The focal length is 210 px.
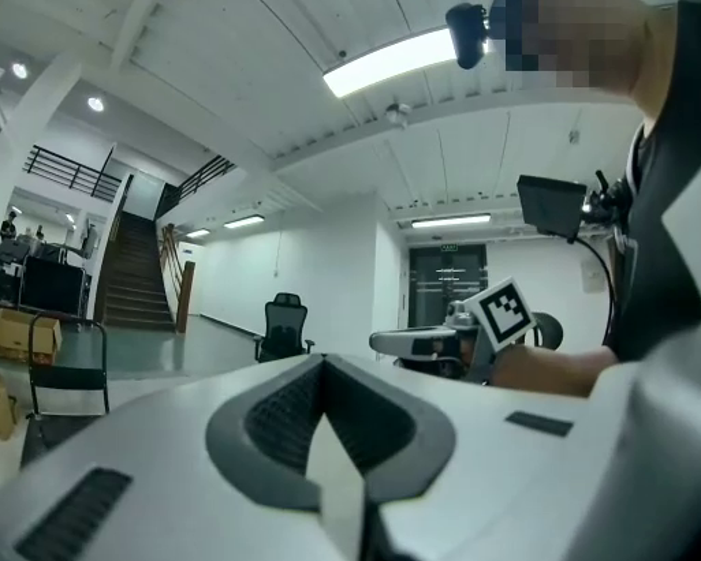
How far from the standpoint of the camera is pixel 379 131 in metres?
1.607

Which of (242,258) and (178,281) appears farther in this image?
(242,258)

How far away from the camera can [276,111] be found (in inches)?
58.38

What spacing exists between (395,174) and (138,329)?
4499 millimetres

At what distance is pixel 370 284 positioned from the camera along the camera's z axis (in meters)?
2.861

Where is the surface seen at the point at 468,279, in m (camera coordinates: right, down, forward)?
(2.756, 0.017, 4.619)

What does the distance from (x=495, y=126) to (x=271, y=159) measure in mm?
2561

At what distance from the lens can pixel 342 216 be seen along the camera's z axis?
10.501 feet

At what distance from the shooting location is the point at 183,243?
4.493m

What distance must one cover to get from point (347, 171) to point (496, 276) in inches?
160.40

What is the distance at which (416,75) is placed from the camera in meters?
1.127

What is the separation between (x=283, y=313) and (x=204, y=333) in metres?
2.084

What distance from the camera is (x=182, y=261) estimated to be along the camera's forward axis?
176.06 inches

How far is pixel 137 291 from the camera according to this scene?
267.5 centimetres

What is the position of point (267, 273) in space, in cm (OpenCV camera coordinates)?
(-160.5, -11.0, 378.8)

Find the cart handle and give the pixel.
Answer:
(67, 382)

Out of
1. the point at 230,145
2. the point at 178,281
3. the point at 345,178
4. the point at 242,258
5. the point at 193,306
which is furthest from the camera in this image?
the point at 193,306

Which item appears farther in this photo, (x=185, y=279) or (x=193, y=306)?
(x=193, y=306)
